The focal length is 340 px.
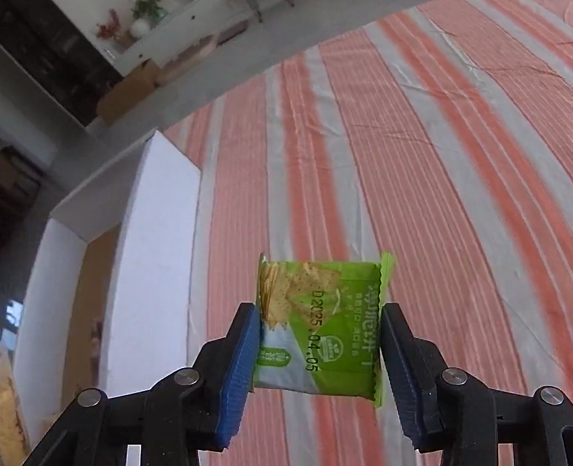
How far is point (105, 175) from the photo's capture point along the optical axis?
0.46 metres

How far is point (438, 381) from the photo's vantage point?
0.07 meters

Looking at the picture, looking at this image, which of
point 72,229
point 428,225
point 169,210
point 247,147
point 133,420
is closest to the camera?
point 133,420

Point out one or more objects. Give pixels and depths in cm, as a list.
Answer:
- box wall [156,246]: 34.4 cm
- cloth [511,191]: 24.4 cm

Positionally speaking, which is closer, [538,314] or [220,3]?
[538,314]

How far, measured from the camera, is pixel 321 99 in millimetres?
432

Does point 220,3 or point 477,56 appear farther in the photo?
point 220,3

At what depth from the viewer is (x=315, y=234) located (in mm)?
328

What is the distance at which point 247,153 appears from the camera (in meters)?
0.45

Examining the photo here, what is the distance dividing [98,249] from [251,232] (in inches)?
13.68

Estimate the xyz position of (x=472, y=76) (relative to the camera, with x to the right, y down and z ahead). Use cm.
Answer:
(21.7, -18.6, 32.3)

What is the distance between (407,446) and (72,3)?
11.568 feet

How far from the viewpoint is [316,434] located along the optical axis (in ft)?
0.76

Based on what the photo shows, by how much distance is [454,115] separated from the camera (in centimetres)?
31.2

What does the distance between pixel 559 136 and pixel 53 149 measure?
16.035ft

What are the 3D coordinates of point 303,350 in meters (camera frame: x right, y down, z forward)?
(0.005, 0.042, 0.116)

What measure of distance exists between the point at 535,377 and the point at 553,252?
0.322 ft

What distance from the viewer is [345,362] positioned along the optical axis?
110 millimetres
